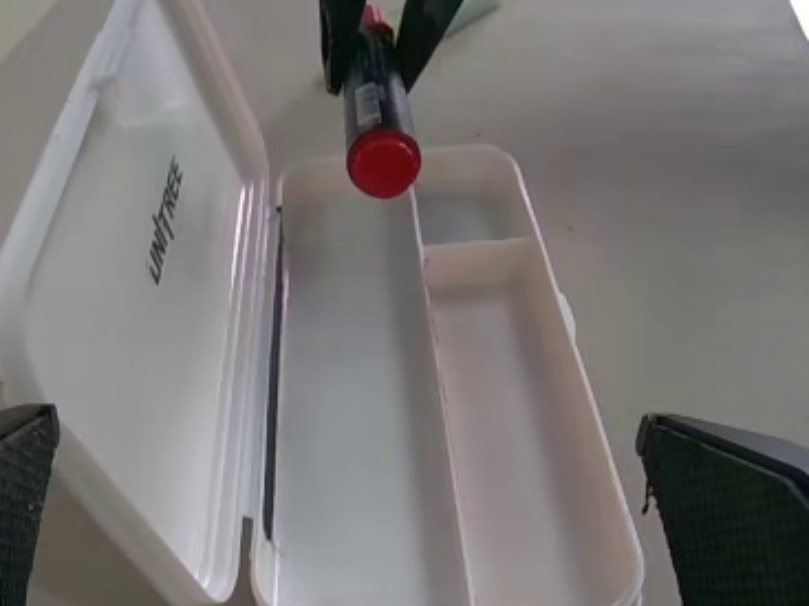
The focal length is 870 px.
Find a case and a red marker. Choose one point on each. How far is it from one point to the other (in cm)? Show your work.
Case: at (305, 358), depth ≈ 24.6 cm
Red marker: at (384, 155), depth ≈ 24.4 cm
Gap across the image ≈ 6.1 cm
Depth gap = 24.6 - 24.4 = 0.2 cm
Straight-line distance = √(gap across the image² + depth gap²) = √(6.1² + 0.2²) = 6.1 cm
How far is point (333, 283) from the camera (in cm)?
26.9
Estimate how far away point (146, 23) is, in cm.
22.6
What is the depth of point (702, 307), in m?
0.250
